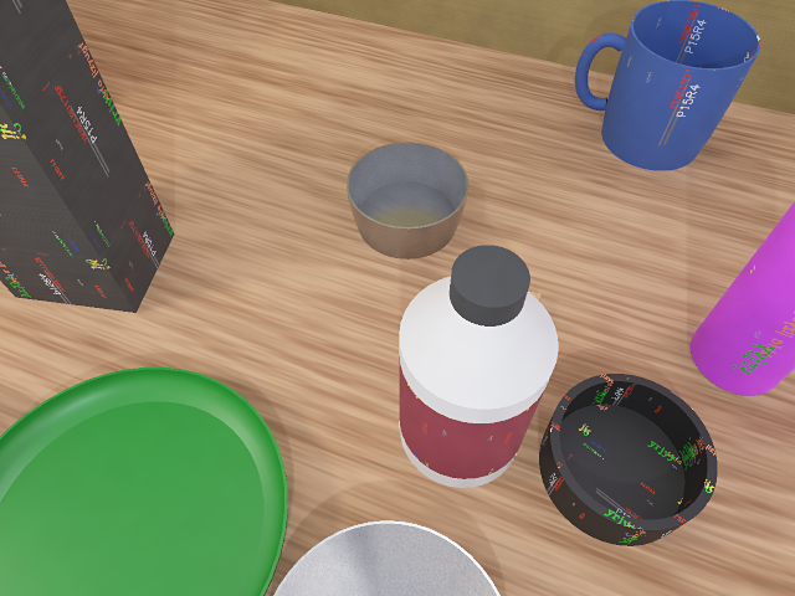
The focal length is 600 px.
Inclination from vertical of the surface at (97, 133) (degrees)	0°
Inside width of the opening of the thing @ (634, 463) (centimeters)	7.3 cm
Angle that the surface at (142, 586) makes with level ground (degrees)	0°
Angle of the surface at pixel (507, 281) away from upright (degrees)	90°
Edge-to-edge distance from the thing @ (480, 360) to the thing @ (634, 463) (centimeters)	1.1 cm
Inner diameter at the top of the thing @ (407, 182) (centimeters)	8.1 cm
